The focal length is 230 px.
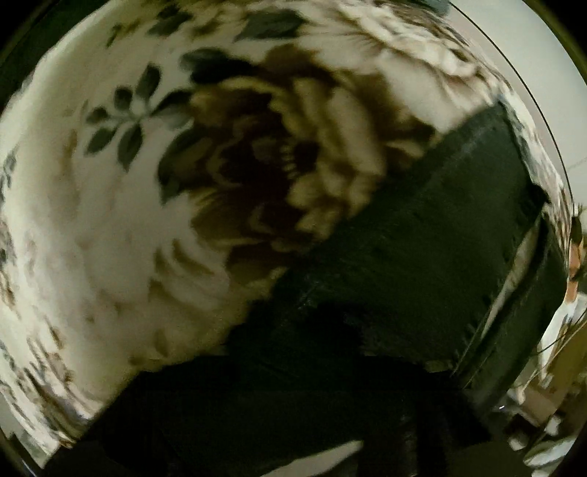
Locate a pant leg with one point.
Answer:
(440, 239)

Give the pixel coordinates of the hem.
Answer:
(521, 161)

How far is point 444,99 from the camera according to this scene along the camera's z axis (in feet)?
0.40

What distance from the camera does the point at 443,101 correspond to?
12.3 cm

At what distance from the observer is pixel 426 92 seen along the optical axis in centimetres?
12.1
